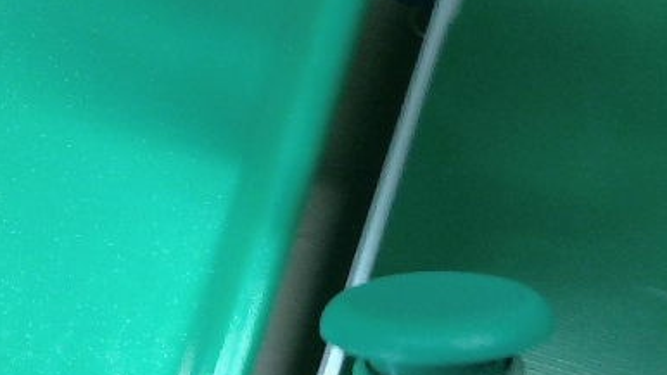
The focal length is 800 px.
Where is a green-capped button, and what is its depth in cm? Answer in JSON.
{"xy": [427, 329], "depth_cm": 12.9}
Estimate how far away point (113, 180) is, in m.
0.238
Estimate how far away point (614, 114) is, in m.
0.181
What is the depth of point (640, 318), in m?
0.191
